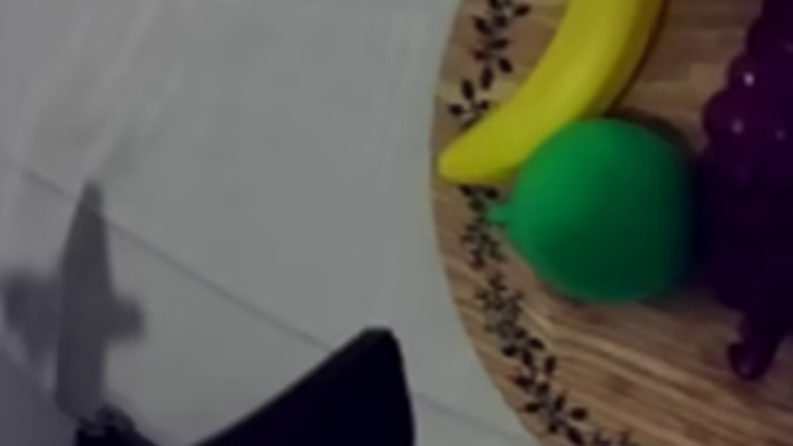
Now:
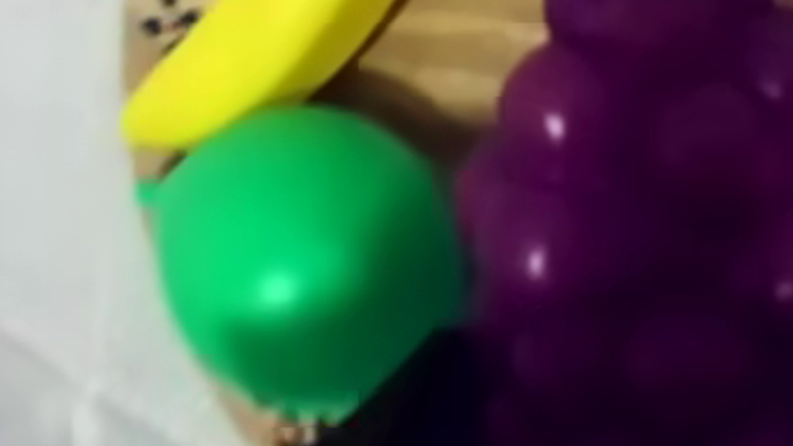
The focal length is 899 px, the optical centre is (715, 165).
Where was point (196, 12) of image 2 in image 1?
[488, 101]
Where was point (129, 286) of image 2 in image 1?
[414, 281]
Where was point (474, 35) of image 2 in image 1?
[665, 119]
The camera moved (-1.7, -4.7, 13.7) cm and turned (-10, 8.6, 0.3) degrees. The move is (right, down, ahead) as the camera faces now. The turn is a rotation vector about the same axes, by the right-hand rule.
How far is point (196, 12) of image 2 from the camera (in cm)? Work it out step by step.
Match in image 1: (488, 101)
Lens distortion: too large to triangulate
Depth by eye ≈ 18.5 cm
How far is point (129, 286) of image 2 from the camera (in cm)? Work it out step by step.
Match in image 1: (414, 281)
Lens distortion: too large to triangulate
Depth by eye ≈ 21.5 cm
